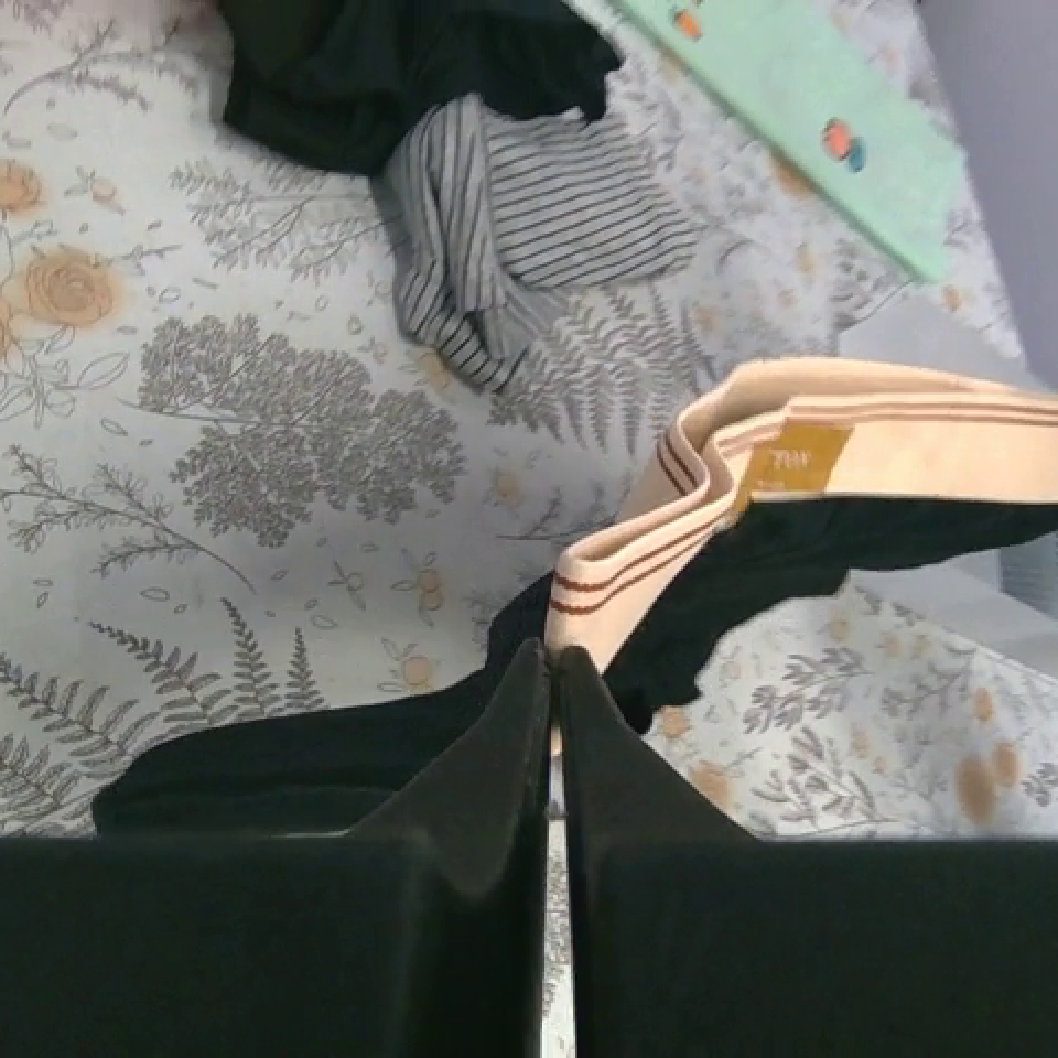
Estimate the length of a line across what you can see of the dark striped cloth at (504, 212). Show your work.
True size: about 10.2 cm
Edge pixels: (436, 111), (567, 305)
Size in the image = sqrt((567 - 436)^2 + (305 - 111)^2) = 234 px
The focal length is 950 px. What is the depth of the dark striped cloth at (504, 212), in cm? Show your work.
Distance from the camera = focal length * true size / size in the image = 950 * 10.2 / 234 = 41.4 cm
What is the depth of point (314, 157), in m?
0.386
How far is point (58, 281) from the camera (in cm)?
32.2
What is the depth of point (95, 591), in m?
0.306
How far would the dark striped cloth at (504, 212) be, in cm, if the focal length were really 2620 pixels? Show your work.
Distance from the camera = focal length * true size / size in the image = 2620 * 10.2 / 234 = 114.2 cm
